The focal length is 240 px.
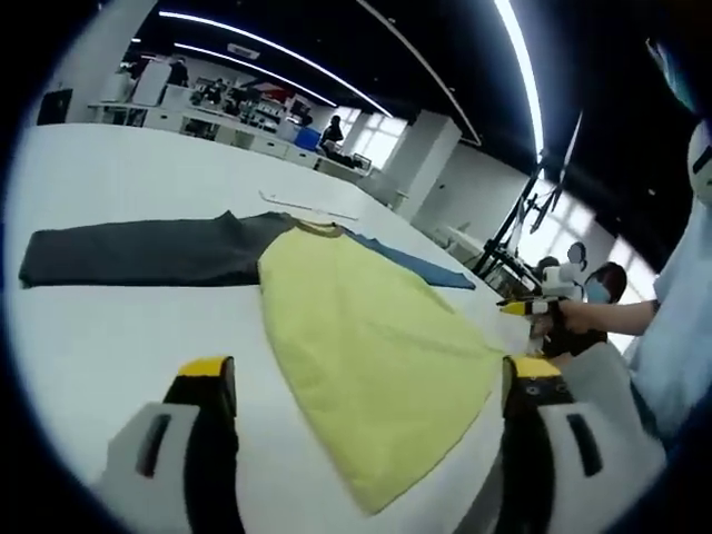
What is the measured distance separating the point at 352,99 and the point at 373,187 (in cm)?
469.2

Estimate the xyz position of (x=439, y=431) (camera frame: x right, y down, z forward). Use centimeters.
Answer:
(6.6, 15.5, 16.5)

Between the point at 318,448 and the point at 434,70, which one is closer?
the point at 318,448

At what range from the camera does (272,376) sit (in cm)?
14.9

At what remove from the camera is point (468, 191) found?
15.301ft

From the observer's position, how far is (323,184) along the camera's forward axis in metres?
0.899

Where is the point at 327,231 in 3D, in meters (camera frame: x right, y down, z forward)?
(-0.076, -0.056, 0.443)

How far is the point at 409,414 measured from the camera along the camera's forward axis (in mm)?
172

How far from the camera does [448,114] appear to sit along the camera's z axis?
3869mm

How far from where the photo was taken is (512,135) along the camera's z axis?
3255 millimetres

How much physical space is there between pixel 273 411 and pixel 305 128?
274.2 cm

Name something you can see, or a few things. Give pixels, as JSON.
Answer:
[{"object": "worktop", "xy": [100, 323]}]

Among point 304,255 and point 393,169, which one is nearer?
point 304,255

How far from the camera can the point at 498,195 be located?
168.57 inches

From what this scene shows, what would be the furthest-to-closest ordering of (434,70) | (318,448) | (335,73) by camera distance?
(335,73), (434,70), (318,448)

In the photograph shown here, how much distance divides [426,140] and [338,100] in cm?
398.1

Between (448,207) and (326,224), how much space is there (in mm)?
4950

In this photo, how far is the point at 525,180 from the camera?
3932 millimetres
